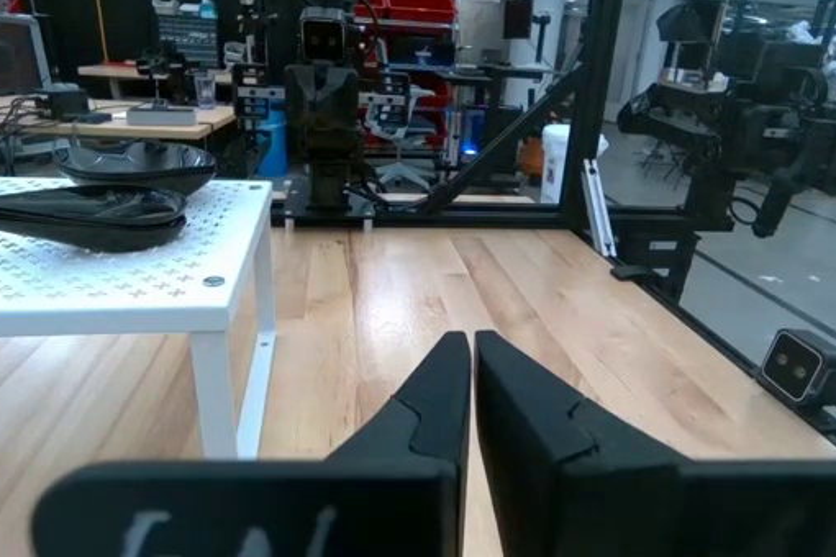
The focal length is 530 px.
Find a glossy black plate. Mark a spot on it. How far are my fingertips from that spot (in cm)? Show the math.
Where the fingertips would meet: pixel (474, 361), depth ≈ 11.0 cm
Glossy black plate: pixel (171, 166), depth ≈ 33.7 cm
Ahead = object depth - fingertip depth = 33.7 - 11.0 = 22.7 cm
Right of the fingertips ≈ -17.2 cm
Down from the fingertips ≈ -8.4 cm
Distance = sqrt(ahead^2 + right^2 + down^2) = sqrt(22.7^2 + (-17.2)^2 + (-8.4)^2) = 29.7 cm
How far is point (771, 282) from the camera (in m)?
2.588
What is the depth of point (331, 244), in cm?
68.1
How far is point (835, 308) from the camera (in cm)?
235.2
